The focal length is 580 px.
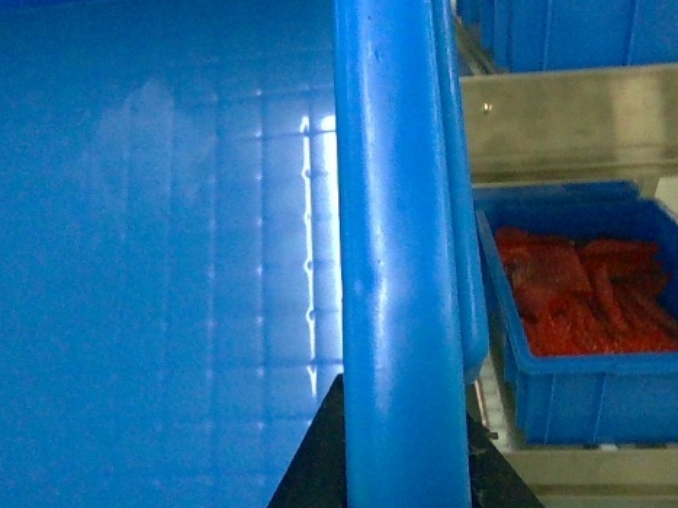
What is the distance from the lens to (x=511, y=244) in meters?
1.157

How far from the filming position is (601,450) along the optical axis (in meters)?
0.823

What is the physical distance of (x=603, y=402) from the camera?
2.655 feet

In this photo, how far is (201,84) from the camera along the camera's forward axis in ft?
0.889

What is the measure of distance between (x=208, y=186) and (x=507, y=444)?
2.437 ft

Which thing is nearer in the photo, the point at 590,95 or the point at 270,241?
the point at 270,241

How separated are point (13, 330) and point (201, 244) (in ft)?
0.301

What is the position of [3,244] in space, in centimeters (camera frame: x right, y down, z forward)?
(-15.5, -0.4, 26.5)

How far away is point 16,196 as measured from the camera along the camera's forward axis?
0.885 feet

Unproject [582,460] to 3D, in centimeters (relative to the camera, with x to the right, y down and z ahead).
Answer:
(34.6, 29.4, 82.9)

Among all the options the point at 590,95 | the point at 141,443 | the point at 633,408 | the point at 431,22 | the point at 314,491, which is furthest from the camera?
the point at 633,408

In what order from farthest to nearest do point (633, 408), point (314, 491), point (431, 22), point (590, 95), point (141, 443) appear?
point (633, 408), point (590, 95), point (141, 443), point (431, 22), point (314, 491)

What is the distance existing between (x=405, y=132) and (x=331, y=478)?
5.0 cm

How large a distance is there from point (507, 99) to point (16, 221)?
0.404 meters

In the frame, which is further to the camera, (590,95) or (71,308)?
(590,95)

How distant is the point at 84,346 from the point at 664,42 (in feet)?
1.634

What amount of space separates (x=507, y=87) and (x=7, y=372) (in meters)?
0.434

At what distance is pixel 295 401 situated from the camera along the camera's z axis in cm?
23.4

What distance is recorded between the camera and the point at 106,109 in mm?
274

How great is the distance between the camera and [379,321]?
7.8 centimetres

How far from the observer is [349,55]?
0.301 ft

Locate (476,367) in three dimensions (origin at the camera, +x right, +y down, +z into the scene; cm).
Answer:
(2.3, 1.9, 9.6)
